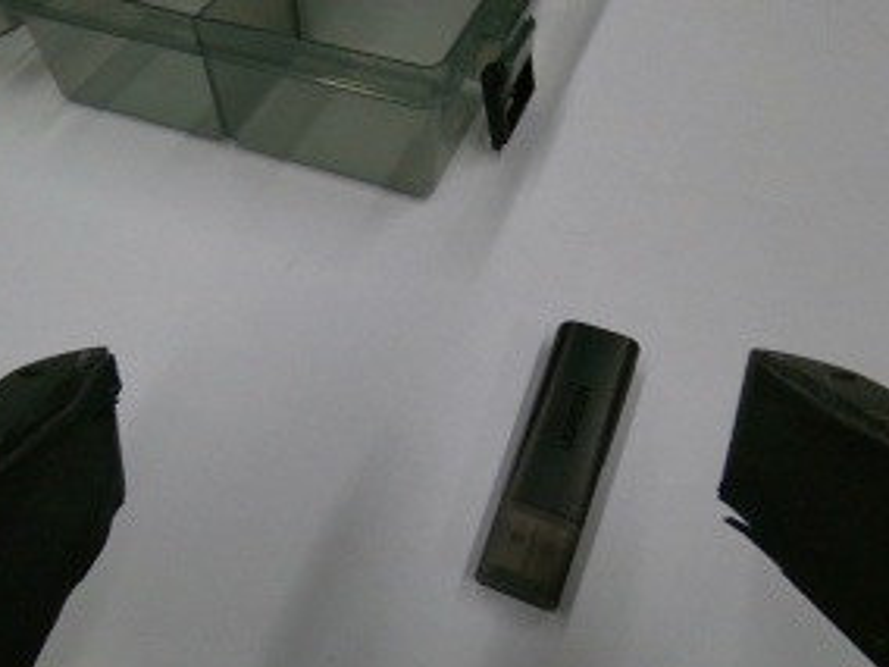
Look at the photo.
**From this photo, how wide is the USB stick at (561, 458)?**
~15 millimeters

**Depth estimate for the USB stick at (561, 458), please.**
~137 millimeters

